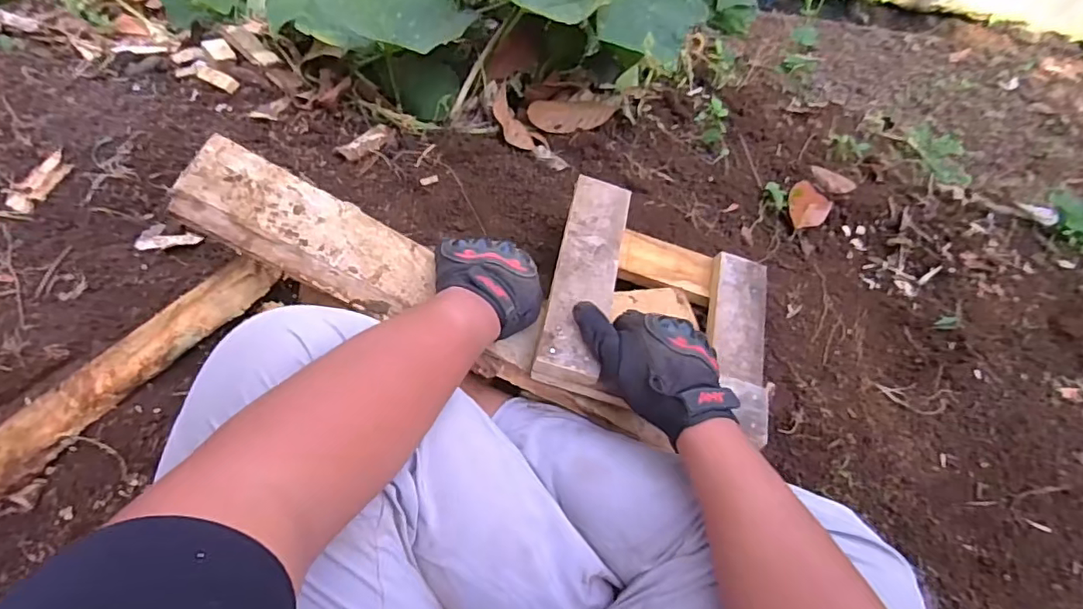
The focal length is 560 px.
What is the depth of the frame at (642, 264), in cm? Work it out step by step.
Endpoints: (541, 326), (769, 394)
True size ≈ 26.1 cm
Apparent size = √((769 − 541)² + (394 − 326)²) = 238 px
Distance from the camera = focal length × true size ÷ apparent size = 560 × 26.1 ÷ 238 = 61.4 cm
